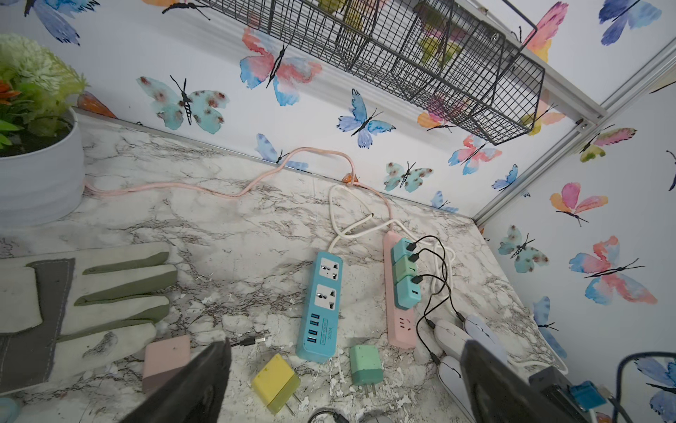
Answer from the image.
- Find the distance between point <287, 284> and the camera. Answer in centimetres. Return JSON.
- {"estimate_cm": 39.3}
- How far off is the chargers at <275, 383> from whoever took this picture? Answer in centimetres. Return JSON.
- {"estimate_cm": 28.4}
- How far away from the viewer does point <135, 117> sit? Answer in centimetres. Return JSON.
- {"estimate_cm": 47.3}
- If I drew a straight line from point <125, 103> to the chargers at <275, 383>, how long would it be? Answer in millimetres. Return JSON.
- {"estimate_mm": 540}
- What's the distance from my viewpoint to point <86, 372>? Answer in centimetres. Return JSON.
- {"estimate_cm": 24.3}
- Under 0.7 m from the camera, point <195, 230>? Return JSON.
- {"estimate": true}
